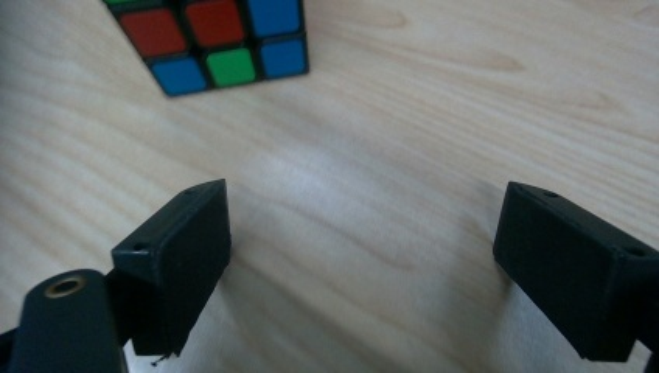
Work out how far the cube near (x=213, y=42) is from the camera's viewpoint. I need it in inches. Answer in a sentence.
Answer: From the lens, the cube near (x=213, y=42) is about 4.3 inches away.
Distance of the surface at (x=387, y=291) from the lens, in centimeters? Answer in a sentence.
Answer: In camera coordinates, the surface at (x=387, y=291) has a depth of 9.5 centimeters.
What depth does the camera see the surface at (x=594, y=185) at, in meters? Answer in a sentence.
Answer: Relative to the camera, the surface at (x=594, y=185) sits at a depth of 0.109 meters.
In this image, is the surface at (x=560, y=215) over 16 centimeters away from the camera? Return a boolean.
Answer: False
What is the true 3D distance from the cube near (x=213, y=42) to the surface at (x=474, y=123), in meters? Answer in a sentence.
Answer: A string stretched from the cube near (x=213, y=42) to the surface at (x=474, y=123) would measure 0.094 meters.
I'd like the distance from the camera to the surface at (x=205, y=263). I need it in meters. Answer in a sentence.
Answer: The surface at (x=205, y=263) appears at a camera distance of 0.076 meters.
